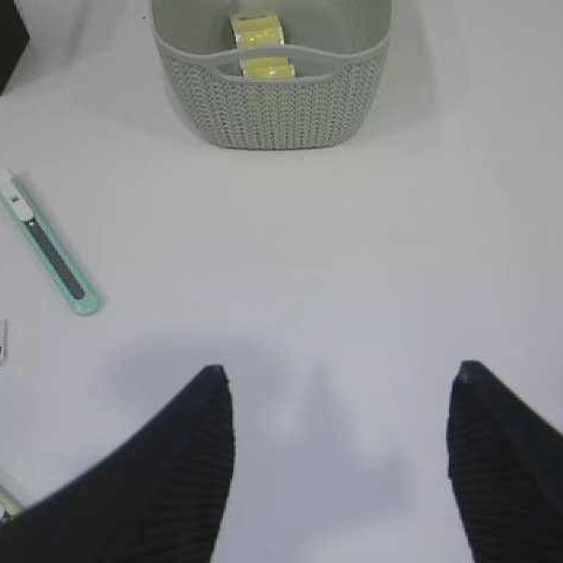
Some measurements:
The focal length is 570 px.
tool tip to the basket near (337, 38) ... 0.43 metres
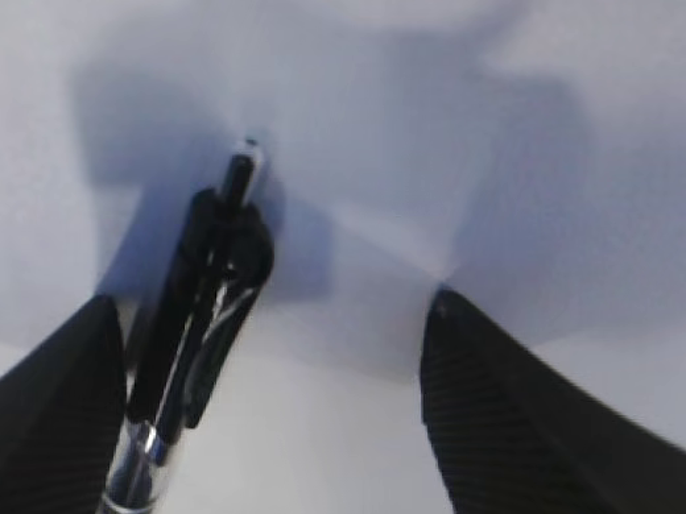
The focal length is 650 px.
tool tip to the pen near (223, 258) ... 0.02 metres
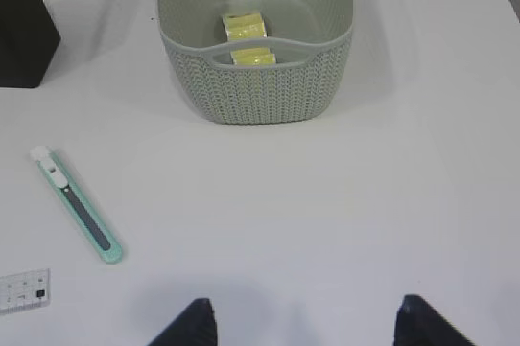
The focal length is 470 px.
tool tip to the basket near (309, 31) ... 0.43 metres
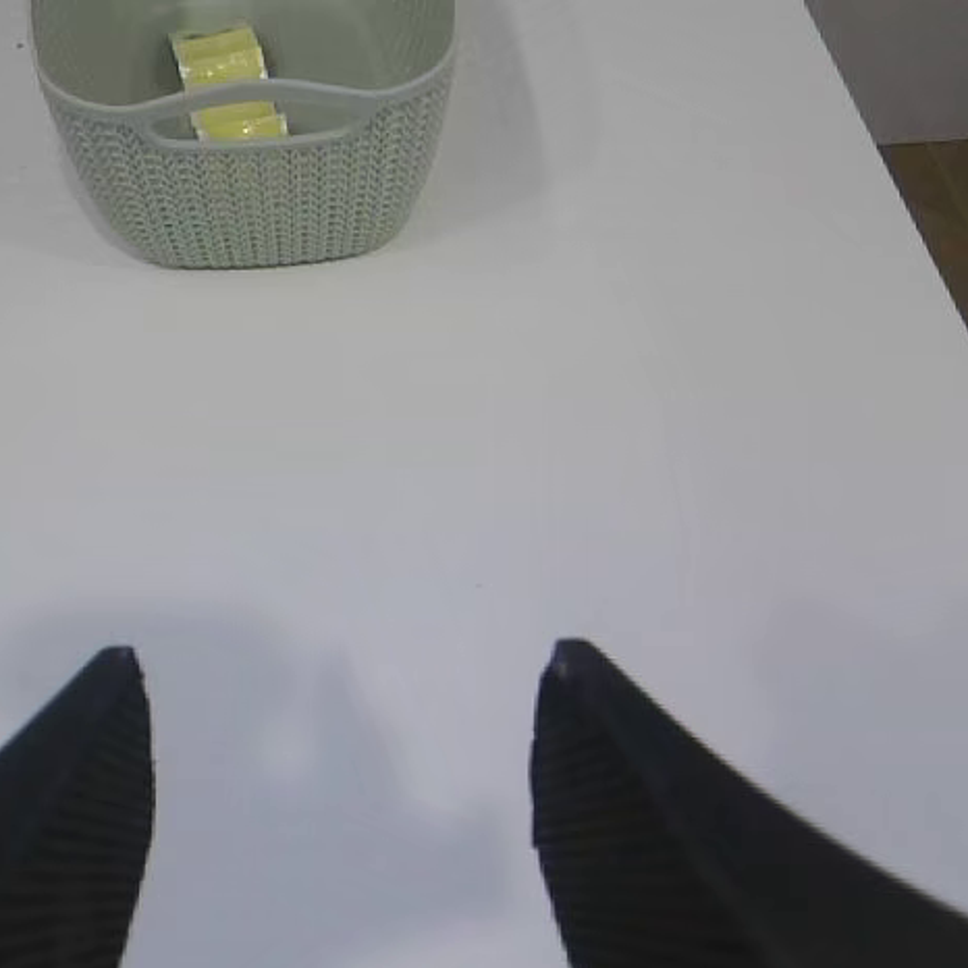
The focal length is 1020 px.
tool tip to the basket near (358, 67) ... 0.43 metres
